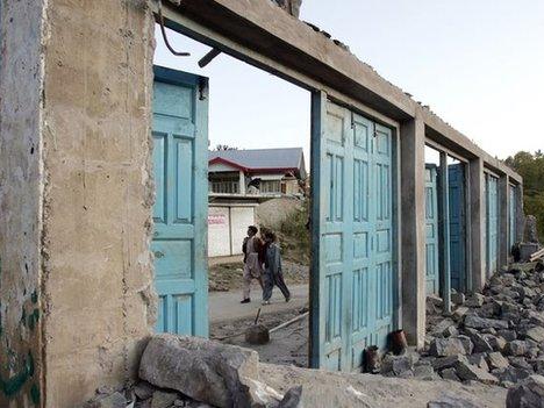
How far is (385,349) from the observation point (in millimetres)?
5468

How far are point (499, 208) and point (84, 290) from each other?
498 inches

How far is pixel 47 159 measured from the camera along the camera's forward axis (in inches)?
83.5

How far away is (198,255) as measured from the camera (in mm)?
3321

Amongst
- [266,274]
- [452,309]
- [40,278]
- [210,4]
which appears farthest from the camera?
[266,274]

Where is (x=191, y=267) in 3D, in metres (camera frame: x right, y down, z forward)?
(-0.53, 0.42, 3.31)

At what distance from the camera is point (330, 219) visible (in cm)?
436

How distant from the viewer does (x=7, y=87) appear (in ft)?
7.63

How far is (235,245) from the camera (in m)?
17.6

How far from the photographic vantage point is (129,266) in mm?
2436

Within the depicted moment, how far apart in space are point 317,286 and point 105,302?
214 cm

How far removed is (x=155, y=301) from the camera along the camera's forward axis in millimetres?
2553

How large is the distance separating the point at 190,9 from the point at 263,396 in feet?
7.31

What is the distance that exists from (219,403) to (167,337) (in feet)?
1.54

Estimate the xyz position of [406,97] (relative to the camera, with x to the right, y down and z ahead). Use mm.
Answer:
(1512, -1204, 5460)

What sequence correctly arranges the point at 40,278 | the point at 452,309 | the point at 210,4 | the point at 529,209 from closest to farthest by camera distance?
1. the point at 40,278
2. the point at 210,4
3. the point at 452,309
4. the point at 529,209

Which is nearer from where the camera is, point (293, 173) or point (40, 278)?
point (40, 278)

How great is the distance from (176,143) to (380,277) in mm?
3062

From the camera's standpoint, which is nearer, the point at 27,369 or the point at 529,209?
the point at 27,369

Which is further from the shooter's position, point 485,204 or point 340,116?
point 485,204

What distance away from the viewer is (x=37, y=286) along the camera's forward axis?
208 cm

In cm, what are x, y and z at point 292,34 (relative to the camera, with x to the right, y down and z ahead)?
(15, -123, 357)

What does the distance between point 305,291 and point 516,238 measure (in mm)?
7852
